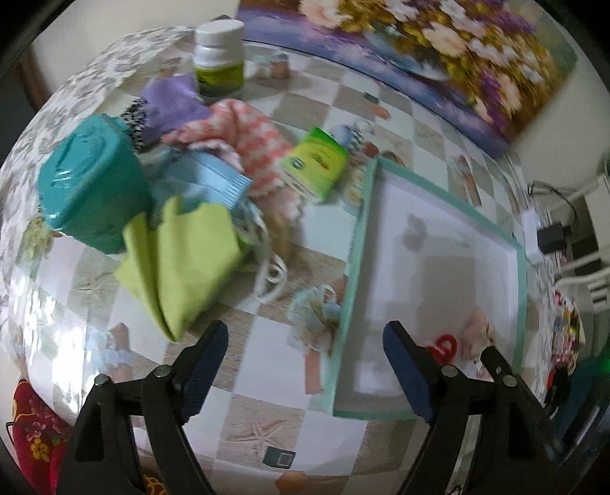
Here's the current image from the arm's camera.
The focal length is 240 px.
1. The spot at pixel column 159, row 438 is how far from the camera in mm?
about 39 millimeters
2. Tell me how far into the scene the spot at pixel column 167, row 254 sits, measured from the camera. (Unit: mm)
about 142 millimeters
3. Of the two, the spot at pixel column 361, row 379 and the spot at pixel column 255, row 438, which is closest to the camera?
the spot at pixel column 255, row 438
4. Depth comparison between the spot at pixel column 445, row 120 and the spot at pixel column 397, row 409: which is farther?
the spot at pixel column 445, row 120
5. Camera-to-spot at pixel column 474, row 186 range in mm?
about 286 millimeters
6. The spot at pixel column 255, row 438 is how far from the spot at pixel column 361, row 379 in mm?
about 106 millimeters
